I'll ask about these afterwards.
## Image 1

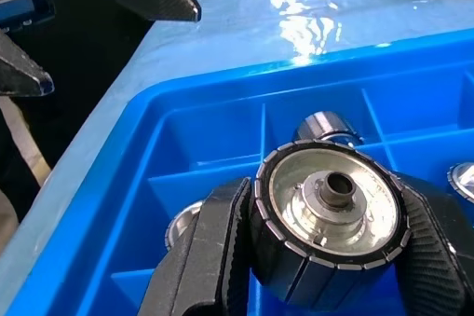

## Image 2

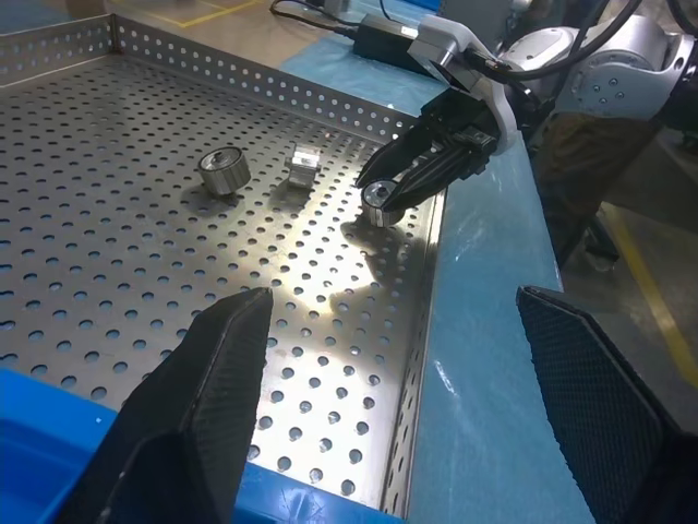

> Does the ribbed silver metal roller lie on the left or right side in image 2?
Left.
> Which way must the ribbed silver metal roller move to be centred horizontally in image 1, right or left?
Left.
